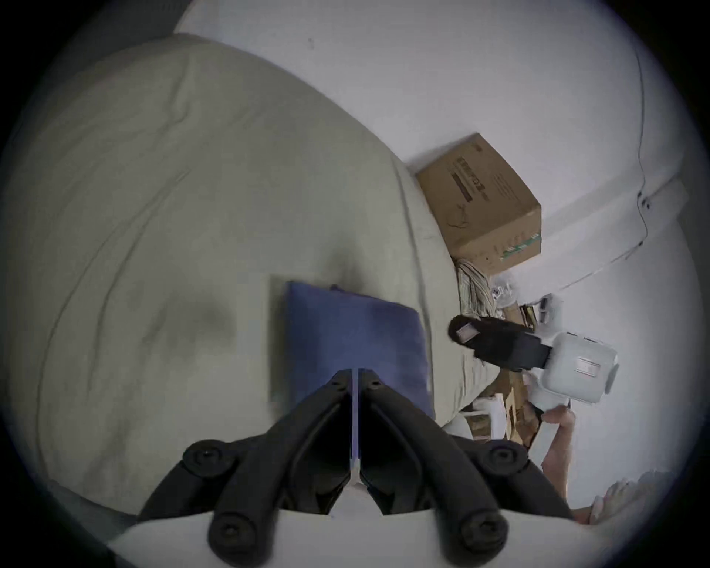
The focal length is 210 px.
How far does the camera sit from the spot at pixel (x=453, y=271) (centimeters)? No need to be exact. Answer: 82 centimeters
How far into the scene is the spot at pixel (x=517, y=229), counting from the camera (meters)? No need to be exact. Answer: 0.75 meters
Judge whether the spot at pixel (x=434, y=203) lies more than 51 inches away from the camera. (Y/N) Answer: N
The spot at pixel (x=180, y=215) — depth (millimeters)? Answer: 151 millimeters
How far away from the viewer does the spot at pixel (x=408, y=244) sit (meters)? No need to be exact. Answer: 0.52 meters
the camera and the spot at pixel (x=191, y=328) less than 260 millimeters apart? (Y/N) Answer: Y
